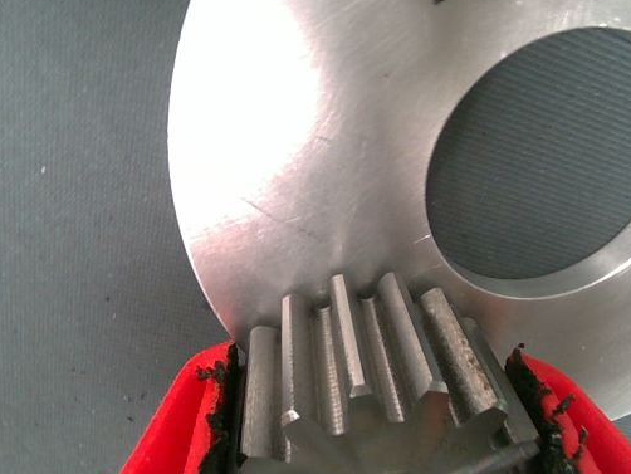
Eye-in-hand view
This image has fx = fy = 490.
Query: What's the depth of the larger gear at [373, 425] in this frame in m?
Result: The range from the camera to the larger gear at [373, 425] is 0.069 meters.
Query: The spot at pixel [133, 385] or the spot at pixel [463, 454]: which one is farther away from the camera?
Result: Depth comparison of the spot at pixel [133, 385] and the spot at pixel [463, 454]: the farther is the spot at pixel [133, 385].
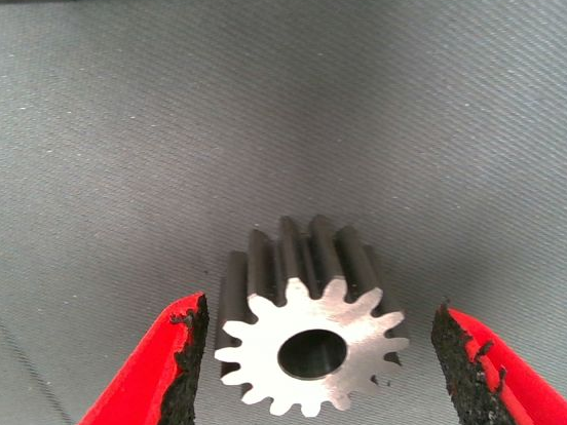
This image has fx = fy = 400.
Query: What's the depth of the pale silver fine-toothed gear at [309, 347] in this frame in m?
Result: The range from the camera to the pale silver fine-toothed gear at [309, 347] is 0.095 meters.
Query: The spot at pixel [13, 100] or the spot at pixel [47, 357]: which one is farther away from the camera?
Result: Depth comparison of the spot at pixel [13, 100] and the spot at pixel [47, 357]: the farther is the spot at pixel [47, 357].
